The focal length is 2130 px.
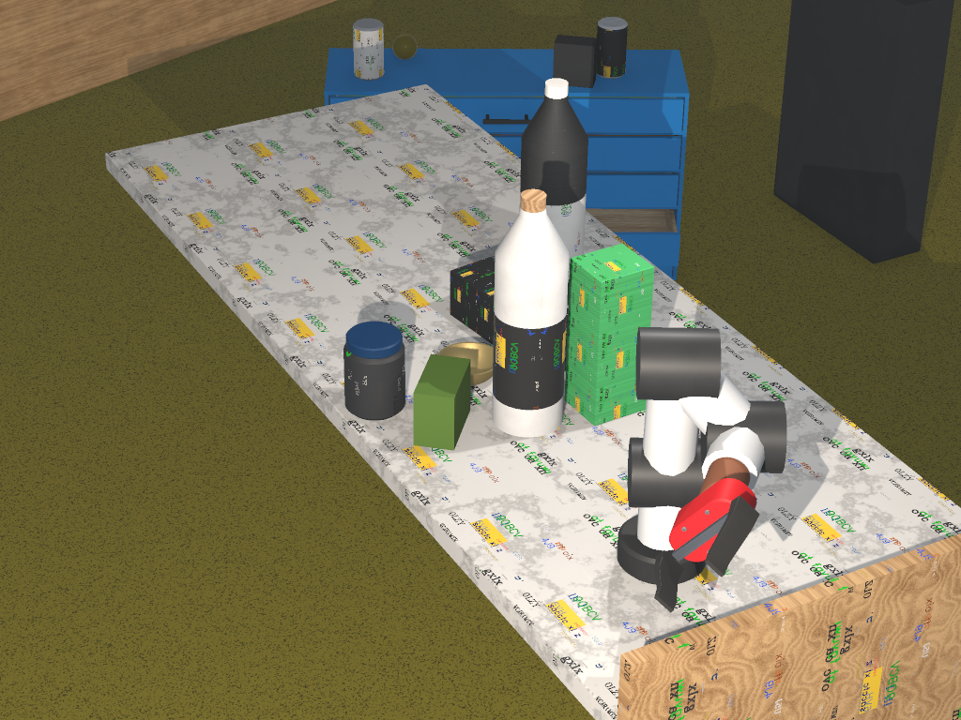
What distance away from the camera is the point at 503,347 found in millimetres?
2562

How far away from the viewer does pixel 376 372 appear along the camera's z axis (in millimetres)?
2598

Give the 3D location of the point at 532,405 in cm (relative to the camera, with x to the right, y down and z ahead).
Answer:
(6.3, 5.5, 259.0)

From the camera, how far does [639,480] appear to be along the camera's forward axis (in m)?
2.31

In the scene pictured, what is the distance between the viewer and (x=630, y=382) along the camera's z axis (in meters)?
2.63

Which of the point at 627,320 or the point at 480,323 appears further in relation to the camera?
the point at 480,323

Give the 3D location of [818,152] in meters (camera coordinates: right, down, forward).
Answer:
(0.799, -0.491, 5.035)

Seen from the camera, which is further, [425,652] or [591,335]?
[425,652]

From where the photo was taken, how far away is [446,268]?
9.752ft

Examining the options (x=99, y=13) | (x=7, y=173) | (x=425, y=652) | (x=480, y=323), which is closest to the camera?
(x=480, y=323)

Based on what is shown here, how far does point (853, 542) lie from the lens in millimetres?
2438

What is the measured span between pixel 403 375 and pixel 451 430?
0.11 metres

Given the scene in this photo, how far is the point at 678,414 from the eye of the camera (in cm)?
224.4

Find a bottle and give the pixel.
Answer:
(529, 322)

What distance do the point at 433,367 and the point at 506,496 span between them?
201 mm

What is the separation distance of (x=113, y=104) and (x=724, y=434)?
12.203 ft

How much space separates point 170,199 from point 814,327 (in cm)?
197.8

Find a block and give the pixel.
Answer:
(441,402)

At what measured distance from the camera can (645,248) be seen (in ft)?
15.44
